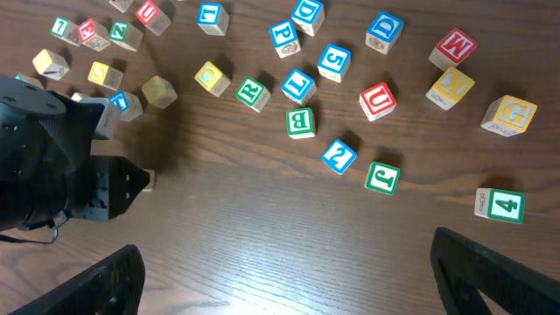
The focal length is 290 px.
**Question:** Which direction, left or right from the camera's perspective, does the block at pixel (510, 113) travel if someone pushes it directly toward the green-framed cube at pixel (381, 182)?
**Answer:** Left.

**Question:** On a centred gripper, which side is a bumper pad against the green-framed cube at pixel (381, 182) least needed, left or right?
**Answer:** Left.

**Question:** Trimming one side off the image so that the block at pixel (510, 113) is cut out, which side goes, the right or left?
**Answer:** Right.

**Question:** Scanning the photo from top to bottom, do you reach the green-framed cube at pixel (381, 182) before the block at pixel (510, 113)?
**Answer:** No.

